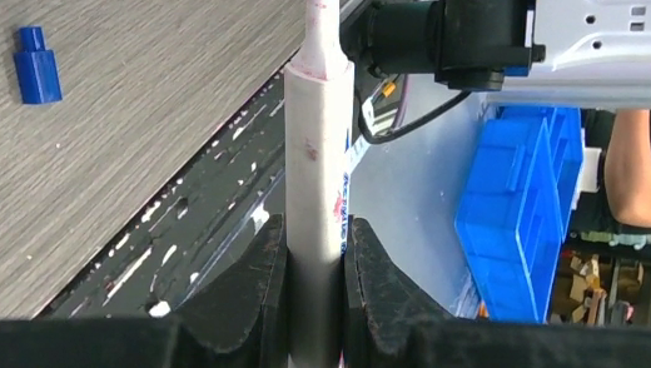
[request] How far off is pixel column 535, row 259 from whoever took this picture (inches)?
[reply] 38.2 inches
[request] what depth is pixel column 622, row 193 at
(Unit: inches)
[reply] 43.2 inches
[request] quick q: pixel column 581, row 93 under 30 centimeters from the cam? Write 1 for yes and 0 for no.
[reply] 0
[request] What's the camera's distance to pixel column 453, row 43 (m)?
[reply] 0.413 meters
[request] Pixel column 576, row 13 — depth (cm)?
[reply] 38.0 centimeters
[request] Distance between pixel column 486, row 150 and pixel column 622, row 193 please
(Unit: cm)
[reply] 50.4 centimeters
